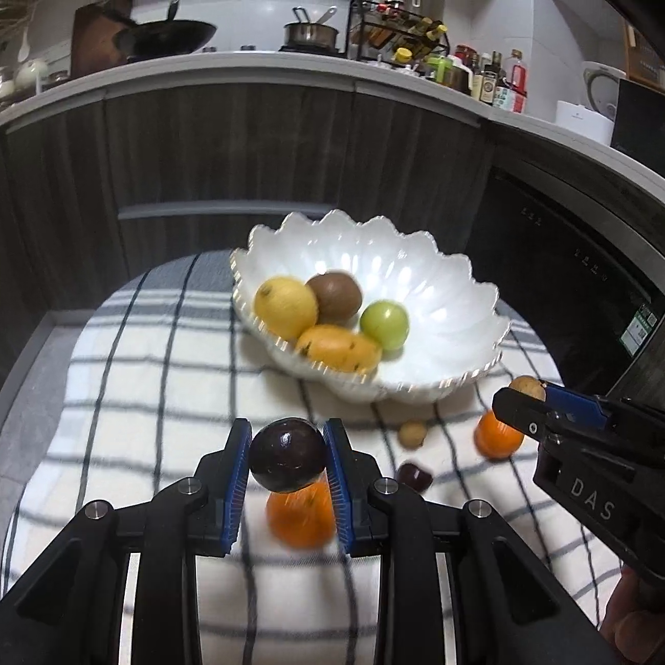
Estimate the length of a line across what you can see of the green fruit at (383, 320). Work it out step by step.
Real span ≈ 4.6 cm
Endpoints: (367, 307), (405, 338)
Span in pixels = sqrt((405 - 367)^2 + (338 - 307)^2) = 49 px
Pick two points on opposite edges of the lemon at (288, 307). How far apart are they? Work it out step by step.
Real span ≈ 5.3 cm
Endpoints: (265, 280), (307, 329)
Span in pixels = sqrt((307 - 265)^2 + (329 - 280)^2) = 65 px
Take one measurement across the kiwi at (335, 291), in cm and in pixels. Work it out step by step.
Real span ≈ 5.1 cm
Endpoints: (328, 271), (345, 321)
Span in pixels = sqrt((345 - 328)^2 + (321 - 271)^2) = 53 px
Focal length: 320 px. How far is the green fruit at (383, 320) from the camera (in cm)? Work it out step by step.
Distance from the camera = focal length * real span / span in pixels = 320 * 4.6 / 49 = 30.0 cm
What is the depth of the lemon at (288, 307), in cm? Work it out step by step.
Distance from the camera = focal length * real span / span in pixels = 320 * 5.3 / 65 = 26.1 cm
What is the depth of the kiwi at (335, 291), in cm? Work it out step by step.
Distance from the camera = focal length * real span / span in pixels = 320 * 5.1 / 53 = 30.8 cm
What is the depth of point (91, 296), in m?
0.891
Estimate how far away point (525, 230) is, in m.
0.538
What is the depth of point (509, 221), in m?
0.590
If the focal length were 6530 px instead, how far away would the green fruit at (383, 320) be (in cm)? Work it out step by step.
Distance from the camera = focal length * real span / span in pixels = 6530 * 4.6 / 49 = 613.0 cm
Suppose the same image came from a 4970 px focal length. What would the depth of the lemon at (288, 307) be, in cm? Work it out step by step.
Distance from the camera = focal length * real span / span in pixels = 4970 * 5.3 / 65 = 405.2 cm
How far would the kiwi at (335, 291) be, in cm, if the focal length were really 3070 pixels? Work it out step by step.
Distance from the camera = focal length * real span / span in pixels = 3070 * 5.1 / 53 = 295.4 cm
